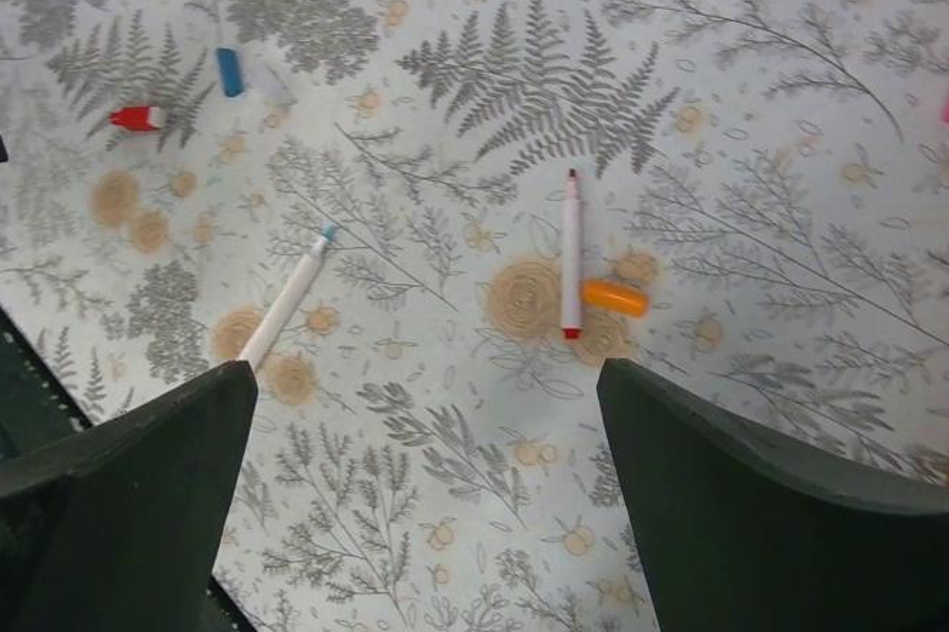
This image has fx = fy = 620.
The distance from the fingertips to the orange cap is 6.9 inches.
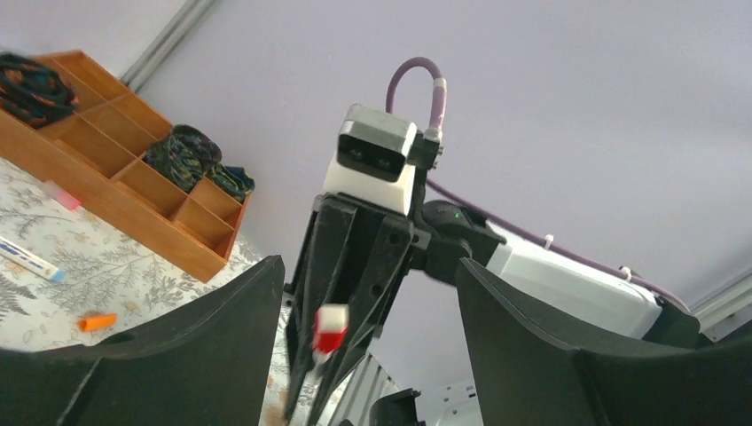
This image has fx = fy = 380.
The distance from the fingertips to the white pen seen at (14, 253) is 15.4 inches.
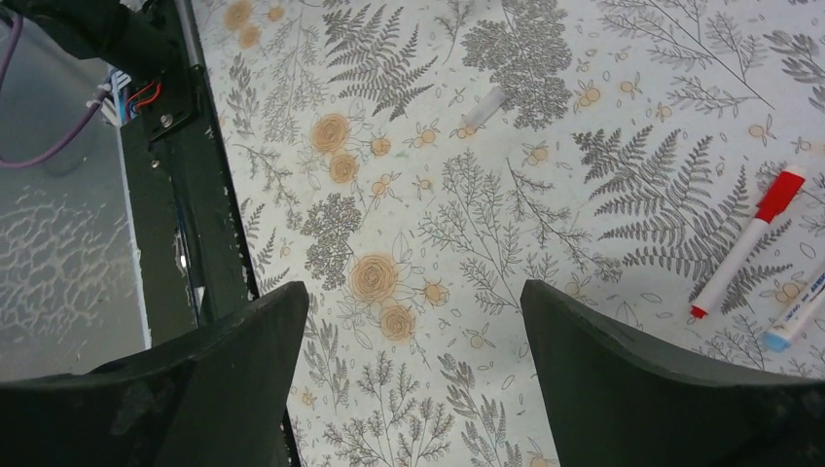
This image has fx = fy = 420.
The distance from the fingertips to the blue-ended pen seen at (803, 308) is 9.5 inches.
